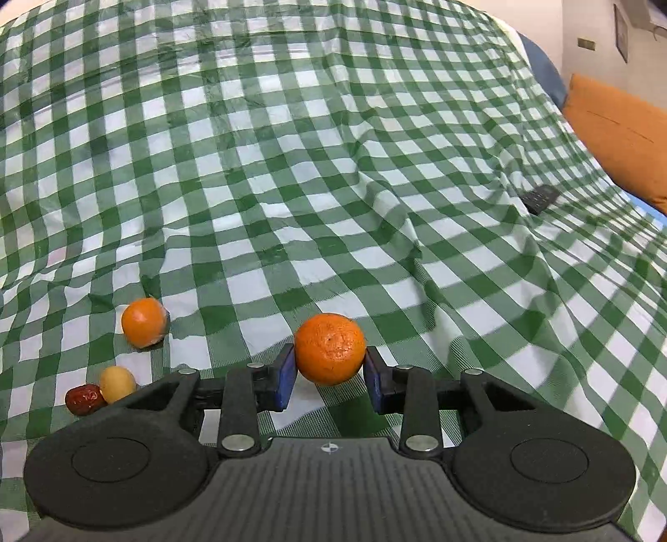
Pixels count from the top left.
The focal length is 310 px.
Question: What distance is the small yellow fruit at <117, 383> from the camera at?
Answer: approximately 6.0 inches

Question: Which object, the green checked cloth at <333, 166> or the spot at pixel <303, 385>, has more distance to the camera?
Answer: the green checked cloth at <333, 166>

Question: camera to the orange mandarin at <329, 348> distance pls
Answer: approximately 5.1 inches

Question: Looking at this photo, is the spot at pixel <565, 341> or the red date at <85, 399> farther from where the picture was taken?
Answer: the spot at pixel <565, 341>

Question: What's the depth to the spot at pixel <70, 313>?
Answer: approximately 8.3 inches

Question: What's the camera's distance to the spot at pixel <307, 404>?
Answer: approximately 6.4 inches

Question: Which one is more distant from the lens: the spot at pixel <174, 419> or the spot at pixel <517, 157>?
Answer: the spot at pixel <517, 157>

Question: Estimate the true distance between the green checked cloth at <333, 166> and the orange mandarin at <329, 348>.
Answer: approximately 13.0 inches

